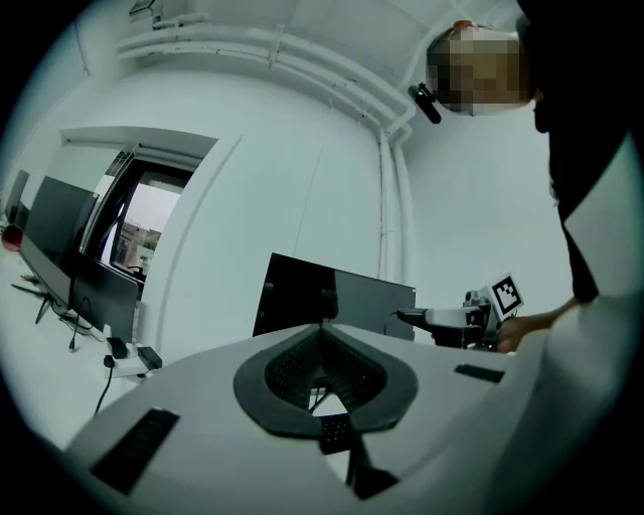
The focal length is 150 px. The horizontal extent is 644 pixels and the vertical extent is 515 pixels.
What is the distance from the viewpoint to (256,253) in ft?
2.005

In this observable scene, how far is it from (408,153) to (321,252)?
1757 mm

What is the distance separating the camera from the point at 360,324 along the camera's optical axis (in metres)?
0.473

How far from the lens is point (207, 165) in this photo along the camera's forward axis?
56.3 centimetres

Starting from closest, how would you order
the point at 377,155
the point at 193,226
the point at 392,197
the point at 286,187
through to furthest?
the point at 193,226, the point at 286,187, the point at 392,197, the point at 377,155

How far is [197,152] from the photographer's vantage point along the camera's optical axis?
676 mm

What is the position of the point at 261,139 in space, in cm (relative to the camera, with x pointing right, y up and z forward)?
(-35.2, 68.1, 74.0)

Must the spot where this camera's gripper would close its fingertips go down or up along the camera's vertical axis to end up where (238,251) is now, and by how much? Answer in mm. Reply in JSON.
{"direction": "up", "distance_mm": 60}

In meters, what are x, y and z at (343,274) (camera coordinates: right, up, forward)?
(0.077, -0.068, 0.493)

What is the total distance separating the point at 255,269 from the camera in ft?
1.954

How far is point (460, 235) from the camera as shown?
851 mm

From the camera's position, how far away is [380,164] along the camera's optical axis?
1181 mm

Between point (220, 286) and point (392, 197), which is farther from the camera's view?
point (392, 197)

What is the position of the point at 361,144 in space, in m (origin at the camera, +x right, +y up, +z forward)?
(0.364, 0.965, 1.140)

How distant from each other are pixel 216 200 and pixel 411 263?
3.724ft

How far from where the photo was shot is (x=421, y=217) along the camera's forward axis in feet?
3.911

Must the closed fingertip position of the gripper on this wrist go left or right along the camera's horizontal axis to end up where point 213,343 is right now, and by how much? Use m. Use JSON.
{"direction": "left", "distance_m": 0.417}

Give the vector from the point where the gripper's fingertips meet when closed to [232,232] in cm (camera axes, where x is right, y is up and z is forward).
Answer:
(-37.9, 14.2, 47.7)

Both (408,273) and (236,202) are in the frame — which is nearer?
(236,202)

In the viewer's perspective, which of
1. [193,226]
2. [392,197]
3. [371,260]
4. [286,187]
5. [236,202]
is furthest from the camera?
[392,197]

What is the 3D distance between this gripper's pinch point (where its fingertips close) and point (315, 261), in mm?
612

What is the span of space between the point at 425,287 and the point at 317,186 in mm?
1055

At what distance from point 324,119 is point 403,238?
117.2 cm

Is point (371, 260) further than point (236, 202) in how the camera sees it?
Yes

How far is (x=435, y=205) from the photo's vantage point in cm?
108.0

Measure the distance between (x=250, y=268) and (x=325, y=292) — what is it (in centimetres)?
33.8

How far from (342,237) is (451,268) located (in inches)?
32.31
